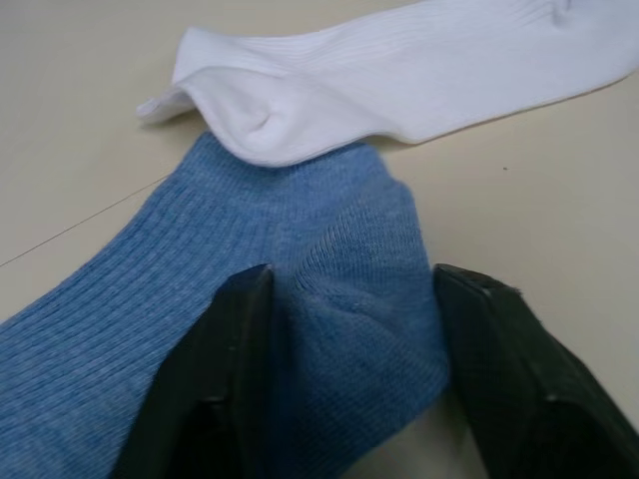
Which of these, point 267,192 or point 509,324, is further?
point 267,192

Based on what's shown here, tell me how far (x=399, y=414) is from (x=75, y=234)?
117mm

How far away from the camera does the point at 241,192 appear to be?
0.111m

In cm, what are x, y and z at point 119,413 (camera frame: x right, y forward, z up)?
(-4.2, 8.2, -3.7)

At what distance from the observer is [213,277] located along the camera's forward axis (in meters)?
0.097

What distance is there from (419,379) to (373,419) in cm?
1.2

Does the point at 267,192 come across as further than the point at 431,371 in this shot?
Yes

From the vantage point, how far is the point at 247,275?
0.090m

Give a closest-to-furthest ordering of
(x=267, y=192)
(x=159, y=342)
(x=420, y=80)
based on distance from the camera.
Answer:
(x=159, y=342) → (x=267, y=192) → (x=420, y=80)

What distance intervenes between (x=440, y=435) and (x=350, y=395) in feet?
0.076

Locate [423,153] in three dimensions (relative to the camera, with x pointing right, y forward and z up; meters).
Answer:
(0.036, 0.133, 0.029)

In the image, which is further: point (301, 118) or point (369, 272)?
point (301, 118)

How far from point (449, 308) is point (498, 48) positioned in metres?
0.132

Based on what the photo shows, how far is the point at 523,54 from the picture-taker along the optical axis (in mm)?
158

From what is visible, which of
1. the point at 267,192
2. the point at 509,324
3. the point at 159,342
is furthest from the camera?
the point at 267,192

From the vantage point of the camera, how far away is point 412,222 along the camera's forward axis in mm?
102

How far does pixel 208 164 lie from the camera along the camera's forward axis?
114 millimetres

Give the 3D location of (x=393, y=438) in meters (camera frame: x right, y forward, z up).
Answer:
(0.015, 0.075, -0.038)

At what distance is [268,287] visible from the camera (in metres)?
0.088

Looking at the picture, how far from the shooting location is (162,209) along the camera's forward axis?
0.107m

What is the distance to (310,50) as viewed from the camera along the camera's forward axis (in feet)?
0.550

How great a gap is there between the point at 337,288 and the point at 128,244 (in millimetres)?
56

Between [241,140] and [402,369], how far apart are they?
7.4 cm
